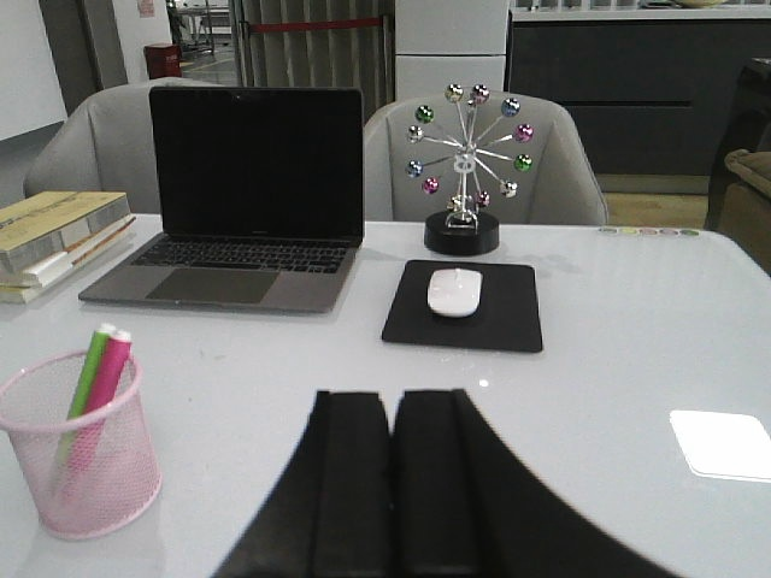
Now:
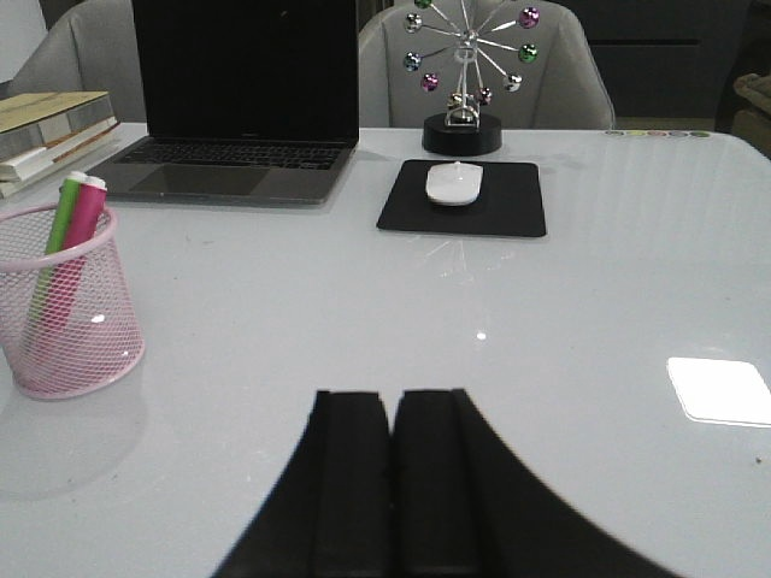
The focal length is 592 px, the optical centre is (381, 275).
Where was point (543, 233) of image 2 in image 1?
[541, 347]
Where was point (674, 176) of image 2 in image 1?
[664, 281]
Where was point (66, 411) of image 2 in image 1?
[89, 553]
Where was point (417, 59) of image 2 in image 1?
[419, 167]
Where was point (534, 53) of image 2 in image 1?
[529, 162]
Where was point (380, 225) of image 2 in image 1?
[384, 337]
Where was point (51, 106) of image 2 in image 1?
[72, 210]
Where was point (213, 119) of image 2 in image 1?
[225, 218]
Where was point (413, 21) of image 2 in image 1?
[415, 132]
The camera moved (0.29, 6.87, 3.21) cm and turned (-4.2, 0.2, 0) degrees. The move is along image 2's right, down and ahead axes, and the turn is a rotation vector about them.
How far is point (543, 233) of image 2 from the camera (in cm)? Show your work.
Match in image 1: (541, 347)
Lens distortion: small
With the camera's turn undone = (541, 347) rotated by (4.2, -0.2, 0) degrees = (538, 303)
Parallax in y = 303 - 233 = 70 px
Pixels from centre = 303 - 275 = 28 px
Depth = (focal length · move down - pixels from centre · move ahead) / parallax = (592 · 6.87 - 28 · 3.21) / 70 = (4067.04 - 89.88) / 70 = 3977.16 / 70 = 56.8 cm
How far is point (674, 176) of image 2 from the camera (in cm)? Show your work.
Match in image 1: (664, 281)
Lens distortion: small
With the camera's turn undone = (664, 281) rotated by (4.2, -0.2, 0) degrees = (662, 238)
Parallax in y = 238 - 176 = 62 px
Pixels from centre = 238 - 275 = -37 px
Depth = (focal length · move down - pixels from centre · move ahead) / parallax = (592 · 6.87 - (-37) · 3.21) / 62 = (4067.04 - (-118.77)) / 62 = 4185.81 / 62 = 67.5 cm
